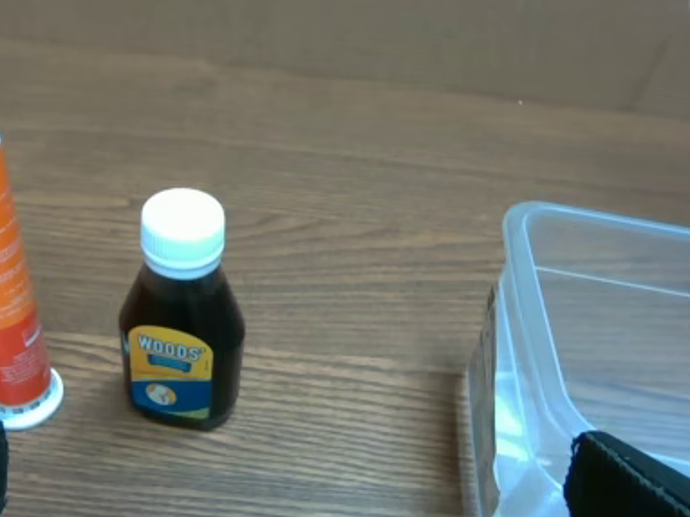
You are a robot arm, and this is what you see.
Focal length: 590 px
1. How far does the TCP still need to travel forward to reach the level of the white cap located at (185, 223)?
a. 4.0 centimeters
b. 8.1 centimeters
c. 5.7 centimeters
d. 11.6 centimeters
d. 11.6 centimeters
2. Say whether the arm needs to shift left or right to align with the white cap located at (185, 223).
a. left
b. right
a. left
